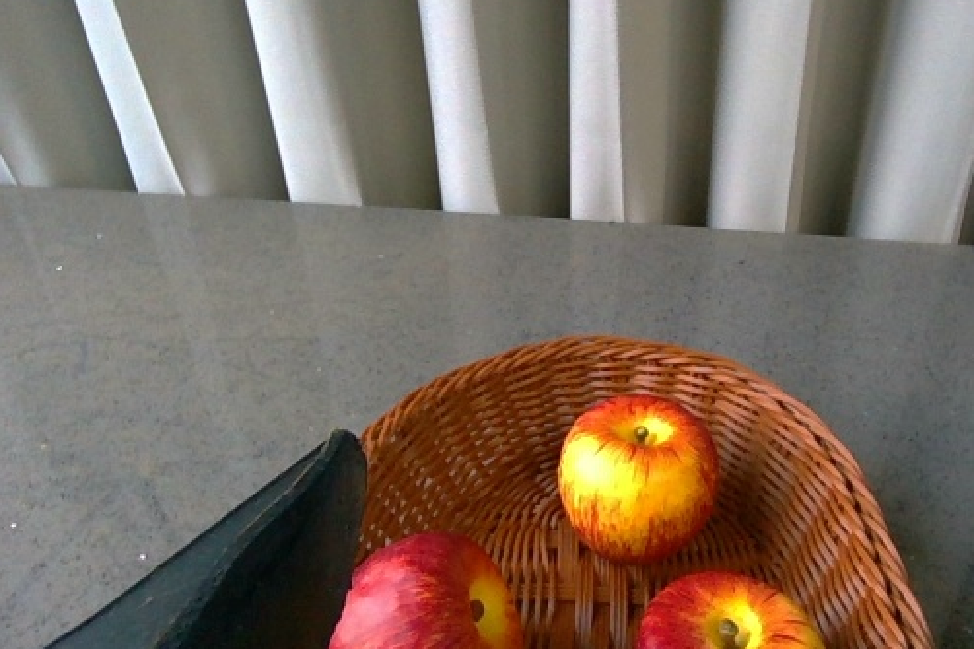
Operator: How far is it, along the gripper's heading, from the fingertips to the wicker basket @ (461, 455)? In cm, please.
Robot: Still 22.6 cm.
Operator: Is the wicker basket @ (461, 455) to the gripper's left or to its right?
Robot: Left, no doubt.
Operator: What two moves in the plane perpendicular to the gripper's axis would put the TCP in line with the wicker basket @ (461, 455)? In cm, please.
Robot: Go 8.0 cm left and 19.9 cm down.
